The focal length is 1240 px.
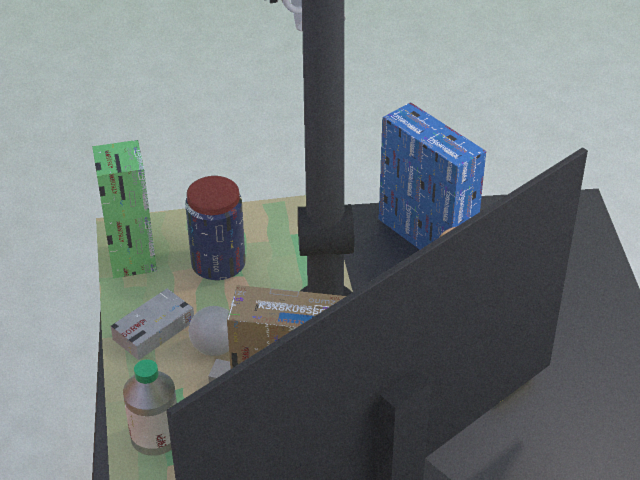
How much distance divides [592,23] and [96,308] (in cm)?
200.0

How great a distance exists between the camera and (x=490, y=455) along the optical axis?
1.65 m

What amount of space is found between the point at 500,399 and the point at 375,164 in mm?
2073

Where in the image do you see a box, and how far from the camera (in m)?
(125, 208), 1.814 m

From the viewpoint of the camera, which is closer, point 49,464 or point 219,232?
point 219,232

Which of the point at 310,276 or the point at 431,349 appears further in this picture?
the point at 310,276

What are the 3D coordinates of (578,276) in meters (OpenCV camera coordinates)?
(0.395, 0.056, 1.902)

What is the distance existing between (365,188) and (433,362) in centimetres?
214.5

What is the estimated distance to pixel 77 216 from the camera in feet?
11.31

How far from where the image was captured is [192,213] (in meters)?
1.81

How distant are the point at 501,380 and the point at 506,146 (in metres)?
2.19

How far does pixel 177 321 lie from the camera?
1.80 m

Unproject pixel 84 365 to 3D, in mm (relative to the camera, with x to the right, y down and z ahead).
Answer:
(-575, 306, 3036)

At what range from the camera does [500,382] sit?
1559mm

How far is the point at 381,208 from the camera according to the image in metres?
1.98

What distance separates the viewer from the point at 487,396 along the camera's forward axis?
5.100ft

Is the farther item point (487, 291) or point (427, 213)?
point (427, 213)

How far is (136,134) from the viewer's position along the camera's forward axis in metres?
3.73
